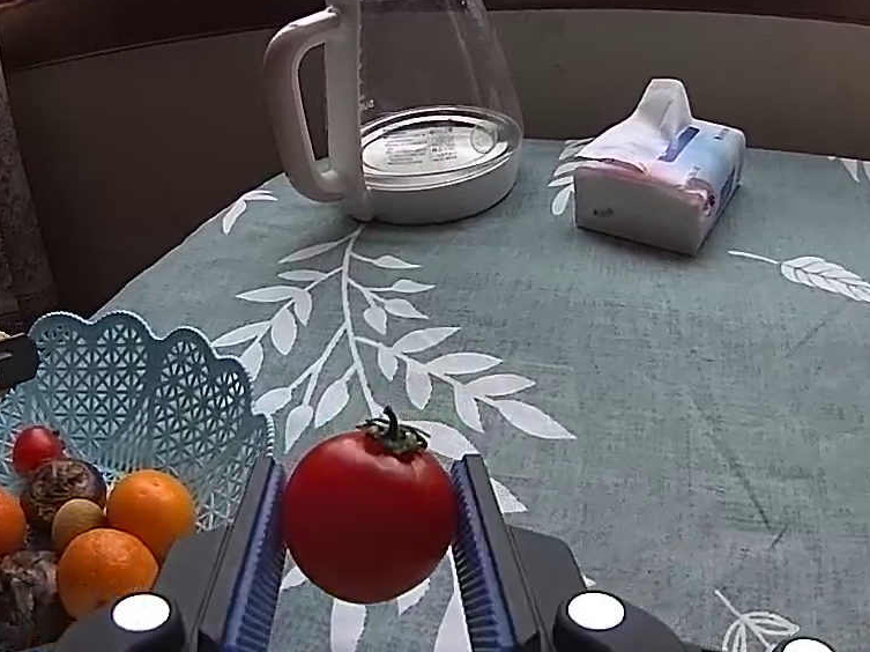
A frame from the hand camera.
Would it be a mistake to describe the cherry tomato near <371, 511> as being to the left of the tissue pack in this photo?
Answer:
no
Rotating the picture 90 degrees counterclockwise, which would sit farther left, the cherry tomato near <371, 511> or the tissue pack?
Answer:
the tissue pack
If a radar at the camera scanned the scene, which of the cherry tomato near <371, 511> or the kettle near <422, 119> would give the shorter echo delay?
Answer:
the cherry tomato
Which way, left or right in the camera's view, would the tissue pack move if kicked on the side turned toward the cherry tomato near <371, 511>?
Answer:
right
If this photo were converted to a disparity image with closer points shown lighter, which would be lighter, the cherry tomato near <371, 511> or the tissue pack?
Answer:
the cherry tomato
